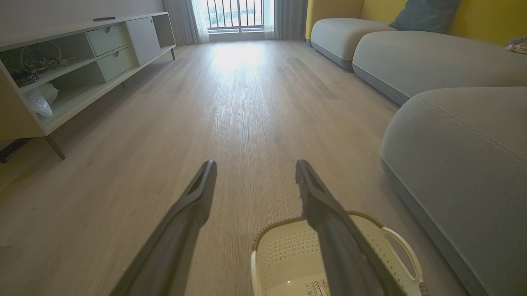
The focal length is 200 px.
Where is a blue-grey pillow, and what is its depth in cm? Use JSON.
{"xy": [427, 15], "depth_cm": 132.5}
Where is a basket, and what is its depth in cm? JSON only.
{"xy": [288, 272], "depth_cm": 48.6}
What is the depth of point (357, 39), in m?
1.586
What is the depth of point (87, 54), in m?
1.065
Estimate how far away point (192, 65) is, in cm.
215.7
